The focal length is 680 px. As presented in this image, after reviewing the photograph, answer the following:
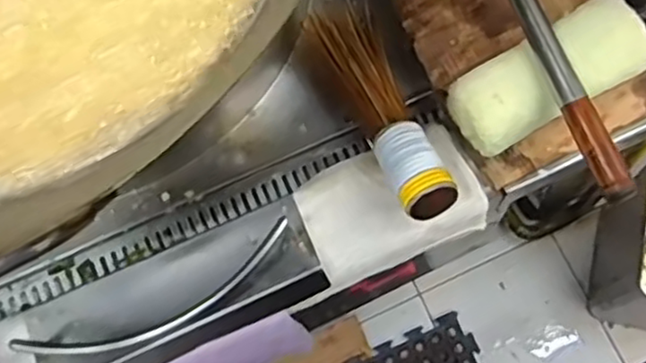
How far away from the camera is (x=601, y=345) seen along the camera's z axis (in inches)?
51.92

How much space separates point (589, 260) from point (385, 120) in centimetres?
88.5

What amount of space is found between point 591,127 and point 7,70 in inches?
18.99

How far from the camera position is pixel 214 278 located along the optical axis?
0.639m

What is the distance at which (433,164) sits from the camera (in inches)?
23.14

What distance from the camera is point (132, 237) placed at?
2.378 ft

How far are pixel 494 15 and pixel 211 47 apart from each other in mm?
293

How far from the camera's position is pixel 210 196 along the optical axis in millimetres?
723

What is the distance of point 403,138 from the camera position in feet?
1.970

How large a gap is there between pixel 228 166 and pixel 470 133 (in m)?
0.265

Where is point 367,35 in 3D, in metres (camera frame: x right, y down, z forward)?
(0.048, -0.152, 0.691)

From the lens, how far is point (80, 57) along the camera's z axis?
57.4cm

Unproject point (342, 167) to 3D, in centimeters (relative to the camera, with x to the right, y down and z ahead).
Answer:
(2.2, -1.6, 65.7)

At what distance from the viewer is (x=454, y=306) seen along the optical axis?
4.492 ft

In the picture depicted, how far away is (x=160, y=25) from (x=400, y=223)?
10.66 inches

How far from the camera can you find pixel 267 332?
2.258 ft

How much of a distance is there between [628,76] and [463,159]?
168 mm

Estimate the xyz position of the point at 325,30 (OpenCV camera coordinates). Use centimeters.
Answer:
(0.5, -15.6, 69.5)
